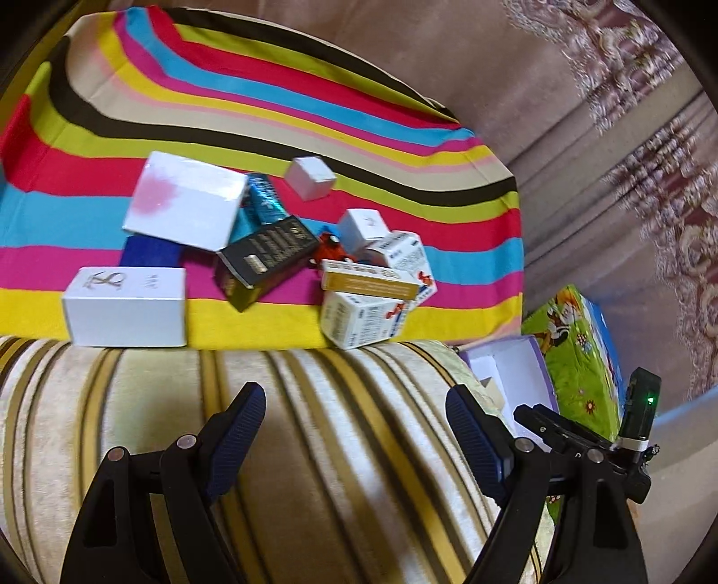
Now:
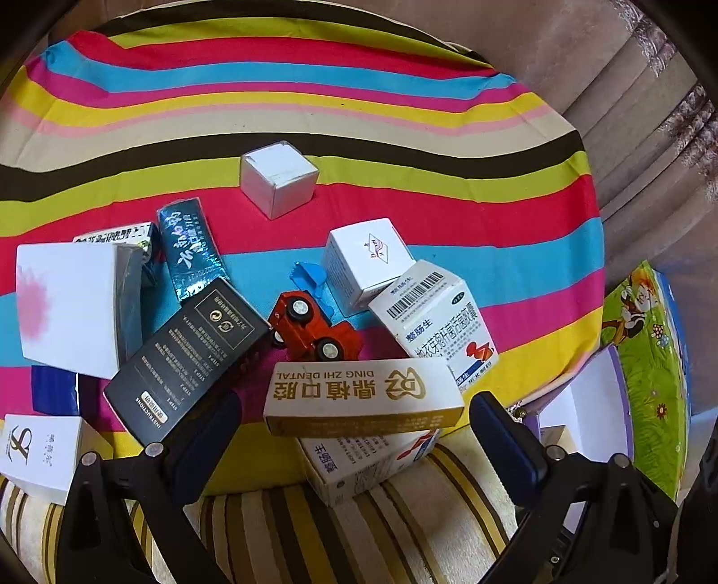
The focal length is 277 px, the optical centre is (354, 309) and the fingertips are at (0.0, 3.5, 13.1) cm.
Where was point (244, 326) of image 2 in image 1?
[310, 238]
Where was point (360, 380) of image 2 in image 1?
[369, 268]
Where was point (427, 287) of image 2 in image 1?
[399, 238]
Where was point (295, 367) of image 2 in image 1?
[336, 261]
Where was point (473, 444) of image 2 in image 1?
[425, 343]
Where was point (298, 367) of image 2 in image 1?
[337, 261]
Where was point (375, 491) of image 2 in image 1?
[371, 348]
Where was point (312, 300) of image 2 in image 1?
[338, 240]
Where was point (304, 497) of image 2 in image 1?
[329, 350]
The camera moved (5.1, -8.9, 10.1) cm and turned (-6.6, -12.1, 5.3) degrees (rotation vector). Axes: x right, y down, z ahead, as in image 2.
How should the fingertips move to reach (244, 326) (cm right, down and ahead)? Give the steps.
Same point in image 1: (310, 238)
Lens distortion: small
With the camera's turn undone = (310, 238) rotated by (6.6, 12.1, -5.3) degrees = (360, 206)
Shift in y = 206 - 326 = -120 px
Pixels from centre = 206 - 309 = -103 px
Depth = (focal length × move down - pixels from centre × move ahead) / shift = (277 × (-8.9) - (-103) × 10.1) / (-120) = (-2465.3 - (-1040.3)) / (-120) = -1425 / (-120) = 11.9 cm
Right of the camera ≈ -5.0 cm
Down from the camera ≈ 0.8 cm
From the fingertips = (right, down, depth) - fingertips = (-5.0, 0.8, 11.9) - (0.0, 3.5, 13.1) = (-5.0, -2.7, -1.2) cm
If I closed now, would that point be between the fingertips? no
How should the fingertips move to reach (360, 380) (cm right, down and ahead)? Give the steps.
Same point in image 1: (369, 268)
Lens distortion: small
With the camera's turn undone = (369, 268) rotated by (6.6, 12.1, -5.3) degrees = (425, 229)
Shift in y = 229 - 380 = -151 px
Pixels from centre = 229 - 309 = -80 px
Depth = (focal length × move down - pixels from centre × move ahead) / shift = (277 × (-8.9) - (-80) × 10.1) / (-151) = (-2465.3 - (-808)) / (-151) = -1657.3 / (-151) = 11.0 cm
Right of the camera = (x - centre x) × depth / focal length = (360 - 354) × 11.0 / 277 = 0.2 cm
Down from the camera = (y - centre y) × depth / focal length = (380 - 309) × 11.0 / 277 = 2.8 cm
From the fingertips = (right, down, depth) - fingertips = (0.2, 2.8, 11.0) - (0.0, 3.5, 13.1) = (0.2, -0.7, -2.1) cm
If I closed now, would that point be between the fingertips? maybe
